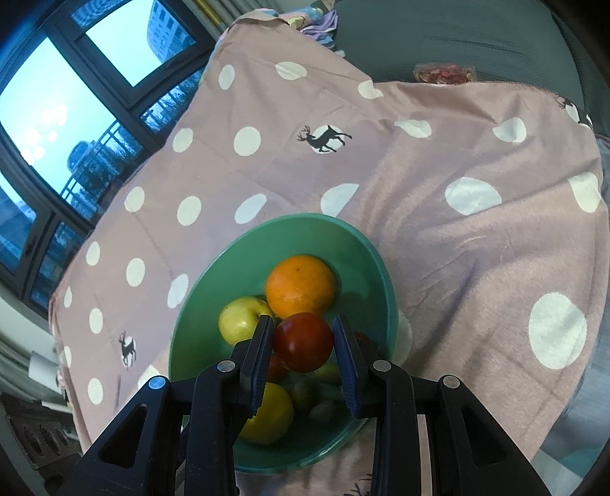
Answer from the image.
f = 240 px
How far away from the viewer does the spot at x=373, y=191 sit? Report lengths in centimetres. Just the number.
26.2
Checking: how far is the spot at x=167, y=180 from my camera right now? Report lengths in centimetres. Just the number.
47.6
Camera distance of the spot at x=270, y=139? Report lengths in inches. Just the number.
17.4
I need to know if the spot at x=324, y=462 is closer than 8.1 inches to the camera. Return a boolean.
True
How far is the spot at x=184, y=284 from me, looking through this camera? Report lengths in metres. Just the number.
0.375
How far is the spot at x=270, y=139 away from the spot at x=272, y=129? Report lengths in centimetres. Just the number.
2.1
